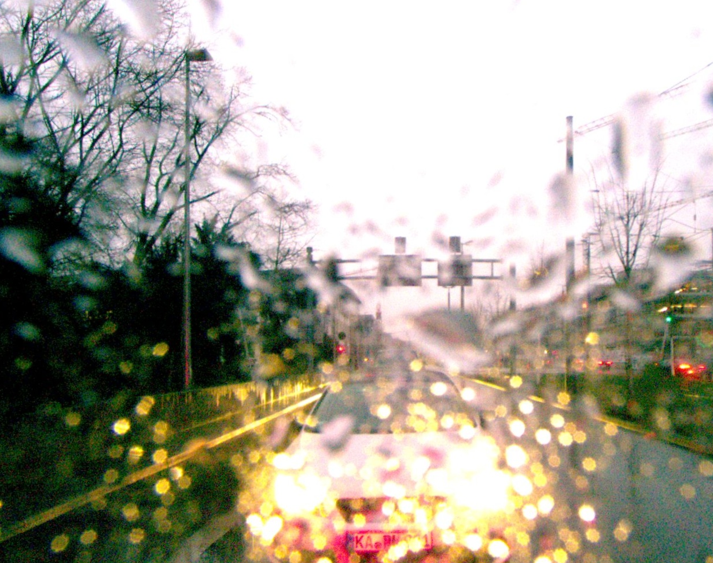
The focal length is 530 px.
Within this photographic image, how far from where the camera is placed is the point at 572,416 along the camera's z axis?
42.3 ft

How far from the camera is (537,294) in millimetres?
23276

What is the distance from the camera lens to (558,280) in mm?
23508

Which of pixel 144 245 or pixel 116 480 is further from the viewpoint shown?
pixel 144 245

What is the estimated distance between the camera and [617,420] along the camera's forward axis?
10803mm

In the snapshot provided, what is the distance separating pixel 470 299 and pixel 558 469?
1479 inches

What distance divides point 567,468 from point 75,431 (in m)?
6.95

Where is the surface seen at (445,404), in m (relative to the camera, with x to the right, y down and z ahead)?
(0.94, 1.26, 5.21)

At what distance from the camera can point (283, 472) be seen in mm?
7703

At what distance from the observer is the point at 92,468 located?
7.71 m

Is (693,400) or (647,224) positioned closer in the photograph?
(647,224)

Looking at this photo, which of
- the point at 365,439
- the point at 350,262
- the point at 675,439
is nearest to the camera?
the point at 365,439

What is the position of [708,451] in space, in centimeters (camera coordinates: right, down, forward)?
(530, 251, 716)

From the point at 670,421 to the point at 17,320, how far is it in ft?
39.8

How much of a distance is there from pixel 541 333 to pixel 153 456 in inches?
729

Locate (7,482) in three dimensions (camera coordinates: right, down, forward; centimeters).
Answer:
(-399, 234, 621)

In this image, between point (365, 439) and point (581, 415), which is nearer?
point (365, 439)

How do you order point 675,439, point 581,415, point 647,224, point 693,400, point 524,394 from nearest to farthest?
1. point 675,439
2. point 581,415
3. point 647,224
4. point 693,400
5. point 524,394

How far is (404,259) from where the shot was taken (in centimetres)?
2946

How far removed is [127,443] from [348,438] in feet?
16.8

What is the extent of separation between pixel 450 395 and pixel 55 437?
5377mm

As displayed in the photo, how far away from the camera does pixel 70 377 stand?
958cm

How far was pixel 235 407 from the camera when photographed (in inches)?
552
